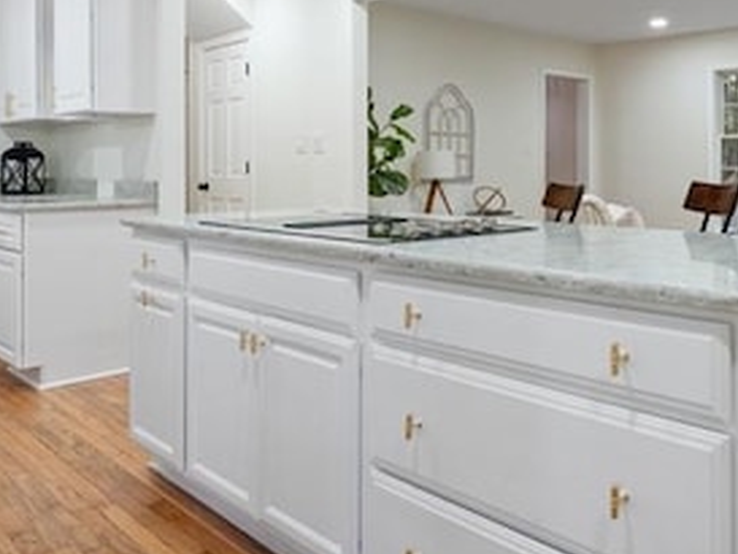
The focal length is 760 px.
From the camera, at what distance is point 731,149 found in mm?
7117

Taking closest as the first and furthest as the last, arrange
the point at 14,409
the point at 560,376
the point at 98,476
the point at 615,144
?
1. the point at 560,376
2. the point at 98,476
3. the point at 14,409
4. the point at 615,144

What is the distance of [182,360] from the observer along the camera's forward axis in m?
2.69

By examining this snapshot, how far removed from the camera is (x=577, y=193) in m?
4.32

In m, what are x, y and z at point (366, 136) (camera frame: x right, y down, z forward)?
(0.01, -0.95, 5.10)

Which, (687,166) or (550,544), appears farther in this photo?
(687,166)

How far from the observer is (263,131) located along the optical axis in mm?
5871

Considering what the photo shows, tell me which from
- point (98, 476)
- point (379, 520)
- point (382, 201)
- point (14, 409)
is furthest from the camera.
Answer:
point (382, 201)

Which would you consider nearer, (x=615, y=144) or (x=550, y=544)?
(x=550, y=544)

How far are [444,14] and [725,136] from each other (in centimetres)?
317

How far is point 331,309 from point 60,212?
2868 mm

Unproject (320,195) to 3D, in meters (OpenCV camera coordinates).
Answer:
(-0.29, -0.58, 5.33)

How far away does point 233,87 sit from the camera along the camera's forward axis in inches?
244

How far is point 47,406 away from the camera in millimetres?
4066

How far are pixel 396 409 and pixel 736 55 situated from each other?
6584mm

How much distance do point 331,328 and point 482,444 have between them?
564 mm

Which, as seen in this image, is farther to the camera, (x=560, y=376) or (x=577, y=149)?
(x=577, y=149)

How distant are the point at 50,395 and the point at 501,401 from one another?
3267mm

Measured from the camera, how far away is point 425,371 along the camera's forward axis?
1.70 metres

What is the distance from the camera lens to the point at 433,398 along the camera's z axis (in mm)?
1679

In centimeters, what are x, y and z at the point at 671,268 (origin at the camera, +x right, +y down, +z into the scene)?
(57, -1, 136)

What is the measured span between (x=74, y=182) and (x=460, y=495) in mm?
4674

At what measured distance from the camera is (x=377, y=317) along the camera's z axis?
1.83 m
